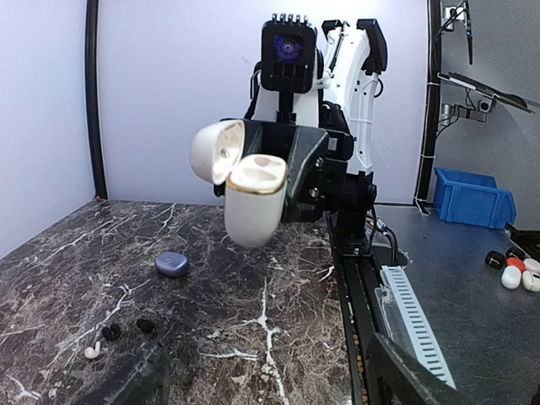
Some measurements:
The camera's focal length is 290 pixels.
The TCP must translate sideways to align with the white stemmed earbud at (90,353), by 21.4 cm left.
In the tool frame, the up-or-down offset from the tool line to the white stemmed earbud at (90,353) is 19.4 cm down.
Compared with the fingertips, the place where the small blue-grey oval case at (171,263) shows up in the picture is higher.
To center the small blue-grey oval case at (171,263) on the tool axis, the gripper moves 15.8 cm left and 19.3 cm down.
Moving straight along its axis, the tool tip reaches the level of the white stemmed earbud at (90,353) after 11.6 cm.
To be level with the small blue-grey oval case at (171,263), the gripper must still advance 32.0 cm.
